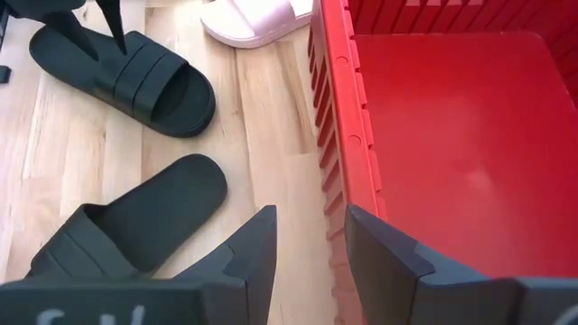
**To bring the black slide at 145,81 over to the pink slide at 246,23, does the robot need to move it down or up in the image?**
up

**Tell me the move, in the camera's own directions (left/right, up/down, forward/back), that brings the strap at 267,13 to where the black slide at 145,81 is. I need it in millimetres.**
left: 146; down: 120; back: 70

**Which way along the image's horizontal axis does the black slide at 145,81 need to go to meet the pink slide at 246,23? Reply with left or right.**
right

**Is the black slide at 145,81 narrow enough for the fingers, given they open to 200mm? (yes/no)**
yes

